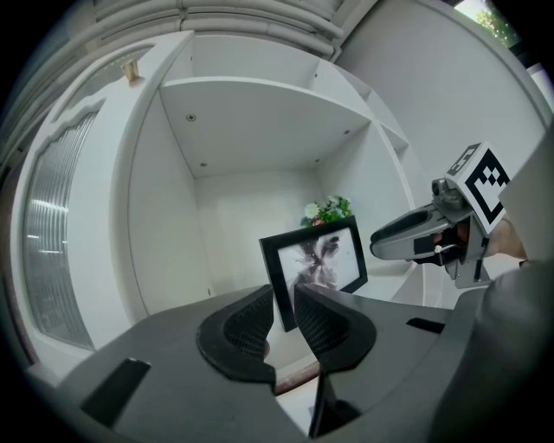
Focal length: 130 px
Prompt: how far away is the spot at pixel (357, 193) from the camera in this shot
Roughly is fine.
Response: Approximately 314 millimeters

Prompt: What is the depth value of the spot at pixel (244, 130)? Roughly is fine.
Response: Approximately 202 millimeters

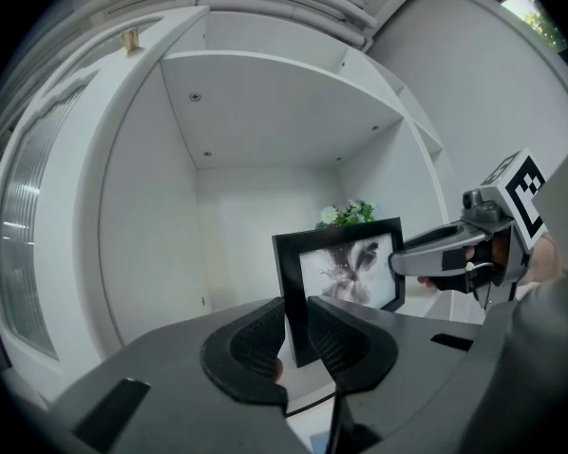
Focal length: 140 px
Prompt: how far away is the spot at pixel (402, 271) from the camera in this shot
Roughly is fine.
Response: Approximately 121 millimeters

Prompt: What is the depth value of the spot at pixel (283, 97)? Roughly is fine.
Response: Approximately 160 millimeters

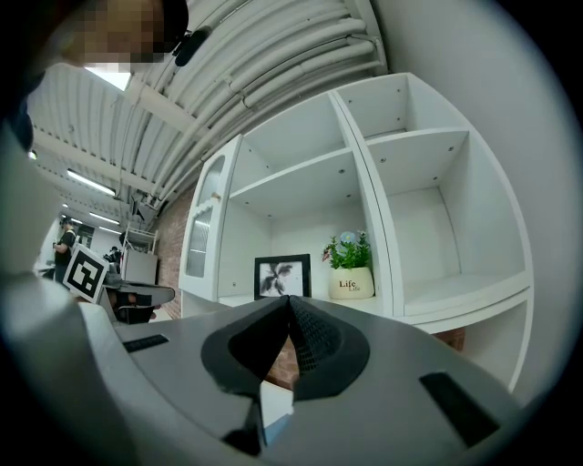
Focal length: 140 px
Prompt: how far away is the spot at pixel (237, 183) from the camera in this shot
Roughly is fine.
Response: Approximately 475 millimeters

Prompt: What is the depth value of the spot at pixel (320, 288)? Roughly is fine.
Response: Approximately 445 millimeters

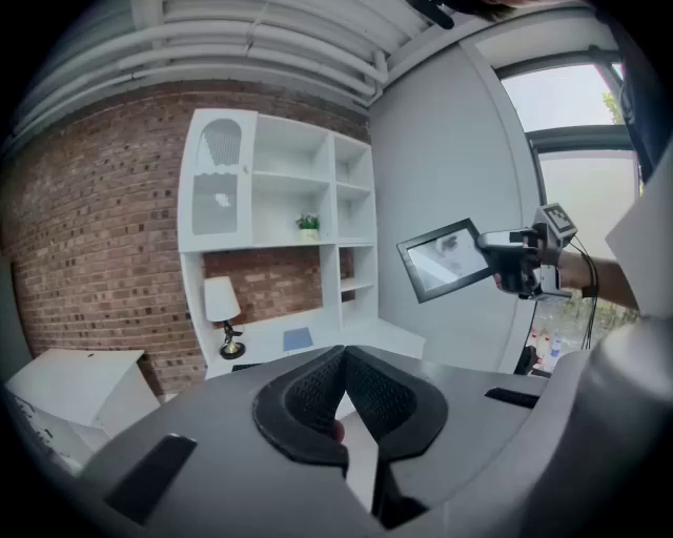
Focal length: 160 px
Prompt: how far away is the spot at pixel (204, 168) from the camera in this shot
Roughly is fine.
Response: Approximately 457 millimeters

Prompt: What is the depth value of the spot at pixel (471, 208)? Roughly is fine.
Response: Approximately 731 millimeters

